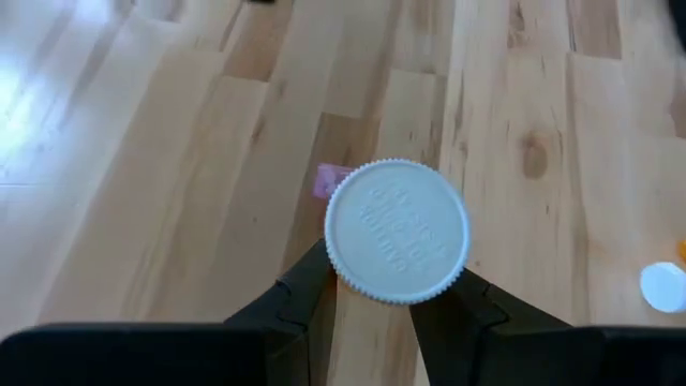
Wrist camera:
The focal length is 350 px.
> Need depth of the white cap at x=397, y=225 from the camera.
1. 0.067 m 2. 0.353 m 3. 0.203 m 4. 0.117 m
1. 0.067 m
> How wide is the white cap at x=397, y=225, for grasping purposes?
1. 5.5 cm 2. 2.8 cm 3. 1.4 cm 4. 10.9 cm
2. 2.8 cm
